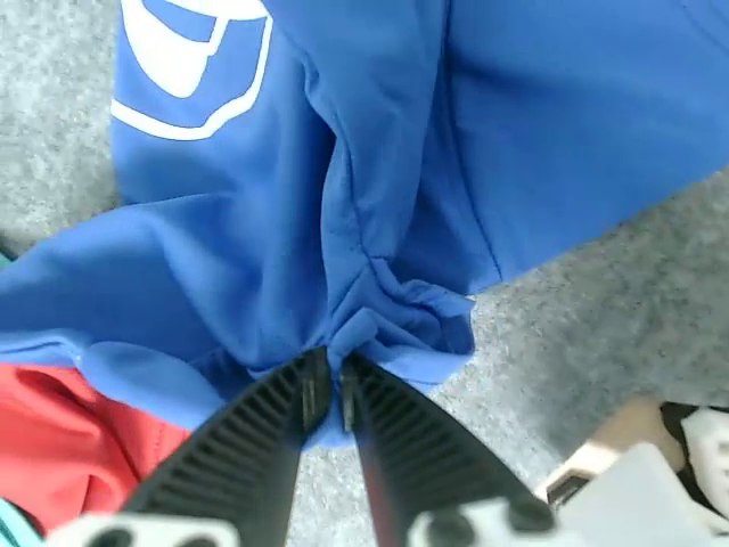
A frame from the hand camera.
1. How far does the surface at (85, 105) lie from the point of view of this shot (centimetres)?
20.0 cm.
2. Estimate depth: the red shirt at (79, 440). (Unit: centimetres)
16.9 cm.
3. Find the depth of the surface at (80, 26). (Unit: centimetres)
19.2 cm.
4. What's the distance from my viewpoint to the surface at (105, 21) (centimetres)?
19.0 cm.
5. How much distance separates the camera from the surface at (91, 63) (centimetres)?
19.5 cm.
